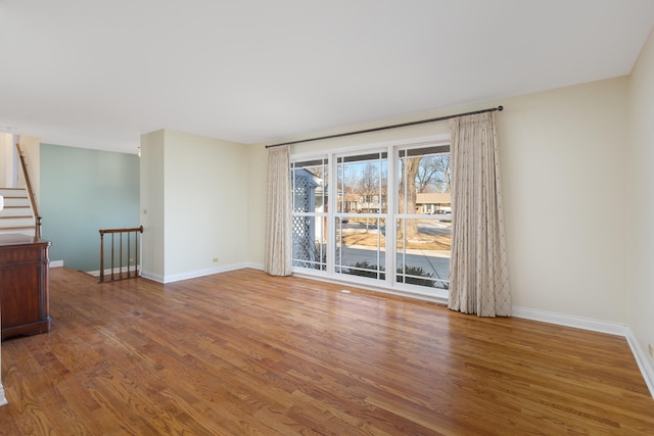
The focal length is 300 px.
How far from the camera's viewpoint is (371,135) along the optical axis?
4.54 meters

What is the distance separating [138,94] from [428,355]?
4.05 metres

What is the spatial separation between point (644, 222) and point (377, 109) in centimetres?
283

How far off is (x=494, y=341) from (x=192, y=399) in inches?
102

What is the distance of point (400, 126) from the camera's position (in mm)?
4168

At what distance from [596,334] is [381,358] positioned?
7.38 feet

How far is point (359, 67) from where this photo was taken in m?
2.75

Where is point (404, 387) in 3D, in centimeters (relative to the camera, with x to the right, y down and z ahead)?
(54, 118, 208)

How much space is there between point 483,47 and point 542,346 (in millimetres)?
2644

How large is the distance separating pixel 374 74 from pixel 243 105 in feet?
5.78

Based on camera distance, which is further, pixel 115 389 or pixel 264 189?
pixel 264 189

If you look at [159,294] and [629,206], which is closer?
[629,206]

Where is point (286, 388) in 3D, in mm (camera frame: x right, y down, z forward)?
(-279, 1180, 2064)

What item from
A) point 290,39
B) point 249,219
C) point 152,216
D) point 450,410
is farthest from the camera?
point 249,219

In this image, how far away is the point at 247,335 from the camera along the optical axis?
2.93 meters

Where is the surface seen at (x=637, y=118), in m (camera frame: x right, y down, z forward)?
(2.68, -0.86, 2.58)

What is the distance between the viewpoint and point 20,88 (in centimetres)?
320

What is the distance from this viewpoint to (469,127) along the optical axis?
142 inches

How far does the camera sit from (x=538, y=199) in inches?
130

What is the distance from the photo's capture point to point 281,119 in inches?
174

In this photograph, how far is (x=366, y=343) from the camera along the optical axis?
2.76 m

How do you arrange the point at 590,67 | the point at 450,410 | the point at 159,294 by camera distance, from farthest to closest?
the point at 159,294
the point at 590,67
the point at 450,410

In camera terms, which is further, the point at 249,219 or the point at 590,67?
the point at 249,219
